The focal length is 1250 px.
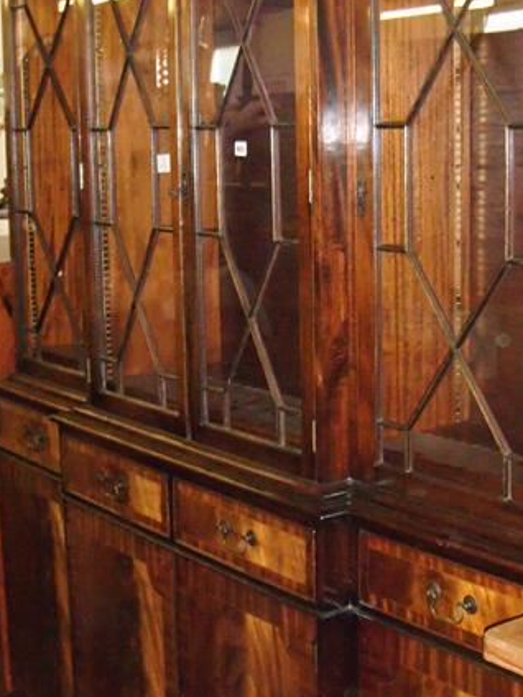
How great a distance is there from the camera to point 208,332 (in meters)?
2.36

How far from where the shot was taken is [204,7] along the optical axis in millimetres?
2251

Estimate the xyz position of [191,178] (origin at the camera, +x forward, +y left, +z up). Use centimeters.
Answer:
(232, 13, 32)

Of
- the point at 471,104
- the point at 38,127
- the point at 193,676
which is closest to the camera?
the point at 471,104

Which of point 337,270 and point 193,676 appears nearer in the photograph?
point 337,270

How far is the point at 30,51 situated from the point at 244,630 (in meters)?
1.50

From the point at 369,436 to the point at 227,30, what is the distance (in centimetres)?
76

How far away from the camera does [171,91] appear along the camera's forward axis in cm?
234

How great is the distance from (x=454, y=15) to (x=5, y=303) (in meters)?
1.68

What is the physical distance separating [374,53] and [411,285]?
1.23 ft

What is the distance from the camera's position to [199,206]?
2.34 m

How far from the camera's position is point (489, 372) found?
1.93m

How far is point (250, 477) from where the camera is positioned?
2.22 meters

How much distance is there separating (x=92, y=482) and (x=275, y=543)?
64cm

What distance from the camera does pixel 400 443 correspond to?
2071 millimetres

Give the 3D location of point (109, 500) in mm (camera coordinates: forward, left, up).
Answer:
(2637, 321, -321)

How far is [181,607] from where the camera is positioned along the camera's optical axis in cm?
244

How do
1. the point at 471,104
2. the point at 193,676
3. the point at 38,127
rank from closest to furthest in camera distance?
the point at 471,104 → the point at 193,676 → the point at 38,127

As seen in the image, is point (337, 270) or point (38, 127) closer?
point (337, 270)

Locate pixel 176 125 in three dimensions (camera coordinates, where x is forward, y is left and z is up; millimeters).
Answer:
(2336, 158, 417)

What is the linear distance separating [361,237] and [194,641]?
89 cm

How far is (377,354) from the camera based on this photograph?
6.76 feet
